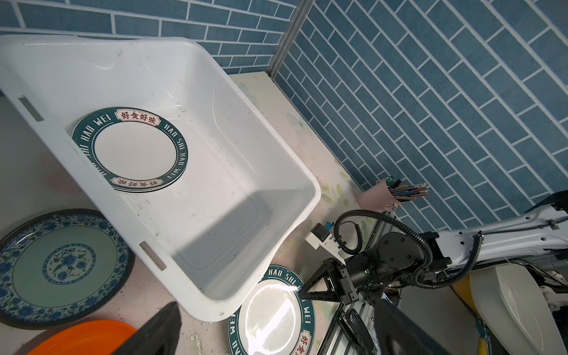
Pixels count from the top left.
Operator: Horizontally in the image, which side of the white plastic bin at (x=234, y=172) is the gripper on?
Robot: right
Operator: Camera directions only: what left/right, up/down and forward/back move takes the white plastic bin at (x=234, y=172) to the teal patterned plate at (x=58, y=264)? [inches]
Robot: left by 8.0 inches, down by 5.6 inches and back by 8.6 inches
